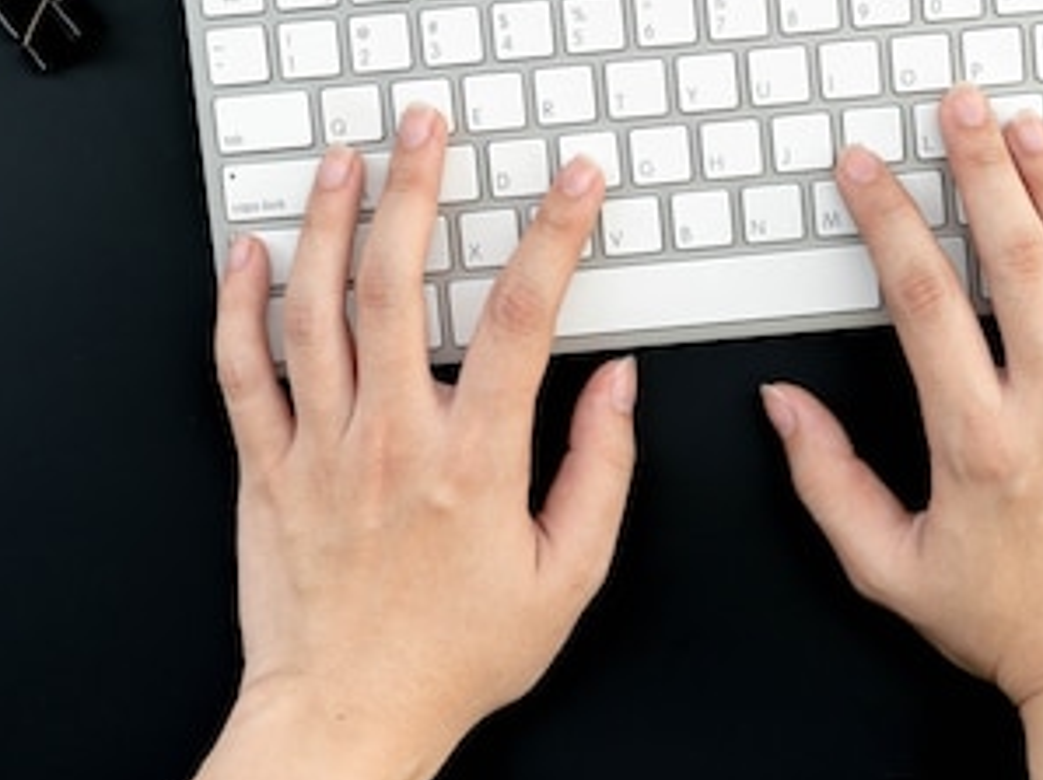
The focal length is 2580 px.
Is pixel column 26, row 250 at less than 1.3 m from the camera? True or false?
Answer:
True
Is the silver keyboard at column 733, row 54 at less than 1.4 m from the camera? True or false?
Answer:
True
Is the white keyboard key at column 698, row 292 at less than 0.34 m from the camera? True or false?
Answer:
False
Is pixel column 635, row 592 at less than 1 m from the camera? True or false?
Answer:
True
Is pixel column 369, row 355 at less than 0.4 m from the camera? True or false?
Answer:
False
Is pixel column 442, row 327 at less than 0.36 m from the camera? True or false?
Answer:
False
